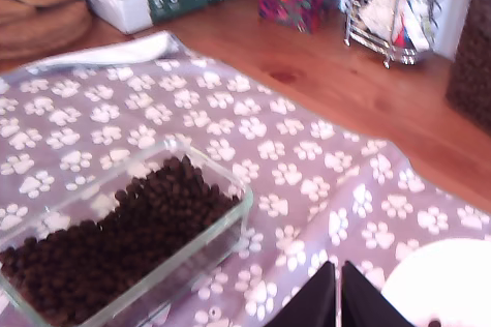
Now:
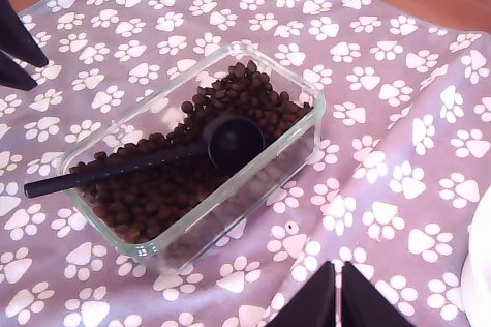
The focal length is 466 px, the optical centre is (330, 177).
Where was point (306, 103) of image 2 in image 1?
[235, 196]
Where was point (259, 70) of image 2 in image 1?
[193, 165]
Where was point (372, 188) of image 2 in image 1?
[292, 275]
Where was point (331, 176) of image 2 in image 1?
[255, 263]
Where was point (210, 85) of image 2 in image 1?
[145, 176]
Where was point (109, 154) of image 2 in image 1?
[39, 240]
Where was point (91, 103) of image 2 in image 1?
[19, 188]
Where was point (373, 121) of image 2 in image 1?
[295, 213]
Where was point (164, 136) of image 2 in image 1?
[95, 223]
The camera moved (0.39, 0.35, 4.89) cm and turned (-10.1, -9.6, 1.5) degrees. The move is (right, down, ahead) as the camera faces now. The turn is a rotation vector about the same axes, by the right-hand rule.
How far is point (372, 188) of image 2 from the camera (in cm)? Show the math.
In image 1: (292, 275)
Lens distortion: small
With the camera's turn undone = (292, 275) rotated by (10.1, 9.6, -1.5) degrees = (372, 191)
Parallax in y = 191 - 188 = 3 px, too small to triangulate
Depth ≈ 36.5 cm
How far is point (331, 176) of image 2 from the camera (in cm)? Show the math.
In image 1: (255, 263)
Lens distortion: small
With the camera's turn undone = (255, 263) rotated by (10.1, 9.6, -1.5) degrees = (336, 180)
Parallax in x = 336 - 331 = 5 px, too small to triangulate
Depth ≈ 39.0 cm
